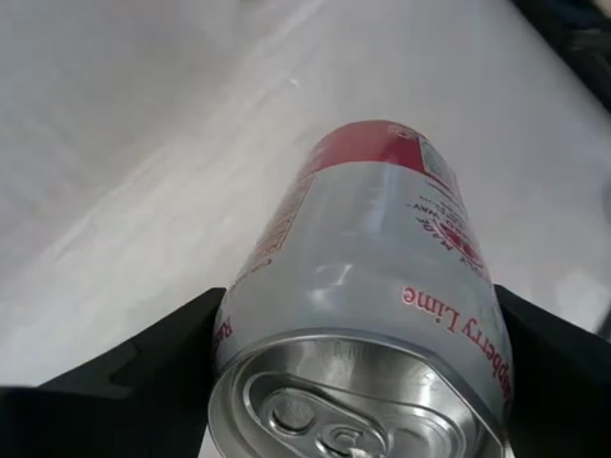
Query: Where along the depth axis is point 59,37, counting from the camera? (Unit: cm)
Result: 30.4 cm
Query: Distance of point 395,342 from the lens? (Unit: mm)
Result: 68 mm
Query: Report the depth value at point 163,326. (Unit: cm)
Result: 8.1 cm
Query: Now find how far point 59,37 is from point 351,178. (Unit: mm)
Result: 308 mm
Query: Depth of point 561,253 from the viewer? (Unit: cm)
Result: 41.3 cm
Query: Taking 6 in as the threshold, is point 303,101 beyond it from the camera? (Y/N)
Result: Y
